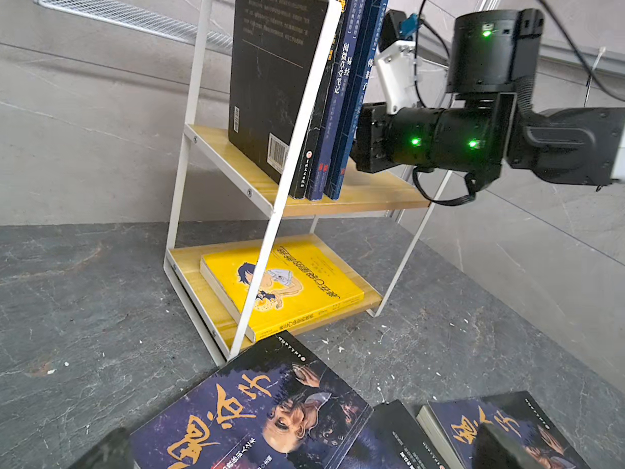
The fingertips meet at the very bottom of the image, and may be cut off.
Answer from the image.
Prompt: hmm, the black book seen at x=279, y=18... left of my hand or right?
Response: left

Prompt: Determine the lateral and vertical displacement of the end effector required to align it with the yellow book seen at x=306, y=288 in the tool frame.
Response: right: 0.004 metres / down: 0.174 metres

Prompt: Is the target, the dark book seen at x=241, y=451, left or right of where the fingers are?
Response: left

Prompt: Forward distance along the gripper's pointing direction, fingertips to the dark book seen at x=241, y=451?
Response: 0.139 metres

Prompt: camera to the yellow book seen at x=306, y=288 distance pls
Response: 0.497 metres

